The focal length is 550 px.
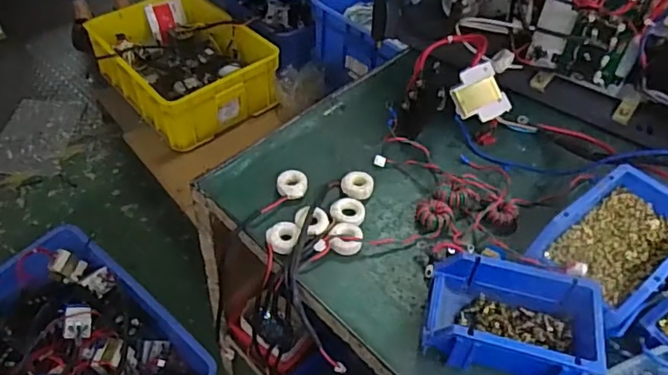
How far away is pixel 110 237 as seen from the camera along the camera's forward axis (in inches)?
64.23

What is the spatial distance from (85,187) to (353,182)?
137.3cm

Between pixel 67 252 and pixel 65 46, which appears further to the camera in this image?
pixel 65 46

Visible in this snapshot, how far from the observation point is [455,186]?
736 millimetres

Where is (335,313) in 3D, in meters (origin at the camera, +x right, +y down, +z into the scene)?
(0.000, 0.143, 0.628)

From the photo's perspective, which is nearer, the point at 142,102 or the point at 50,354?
the point at 50,354

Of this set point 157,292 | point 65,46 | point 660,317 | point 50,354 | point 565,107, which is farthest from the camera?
point 65,46

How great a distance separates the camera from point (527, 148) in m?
0.814

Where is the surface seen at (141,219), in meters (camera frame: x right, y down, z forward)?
(-0.596, 0.099, 1.651)

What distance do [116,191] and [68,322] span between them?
24.04 inches

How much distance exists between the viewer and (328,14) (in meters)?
1.501

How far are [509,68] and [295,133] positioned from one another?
0.359m

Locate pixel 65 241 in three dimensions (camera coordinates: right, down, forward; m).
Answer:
(-0.706, 0.143, 1.387)

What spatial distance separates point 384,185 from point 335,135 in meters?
0.116

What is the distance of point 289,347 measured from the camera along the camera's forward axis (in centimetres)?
93.3

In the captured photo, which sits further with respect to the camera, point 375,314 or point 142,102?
point 142,102

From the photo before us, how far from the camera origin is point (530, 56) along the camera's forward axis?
0.893 meters

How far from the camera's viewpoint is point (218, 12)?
207.5cm

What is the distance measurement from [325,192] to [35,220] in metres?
1.428

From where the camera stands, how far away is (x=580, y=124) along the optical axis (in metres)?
0.865

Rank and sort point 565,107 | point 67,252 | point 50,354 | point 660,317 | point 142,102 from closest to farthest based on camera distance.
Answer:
point 660,317
point 565,107
point 50,354
point 67,252
point 142,102

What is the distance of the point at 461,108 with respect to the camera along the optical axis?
80.2 cm

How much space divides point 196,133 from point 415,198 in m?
1.062
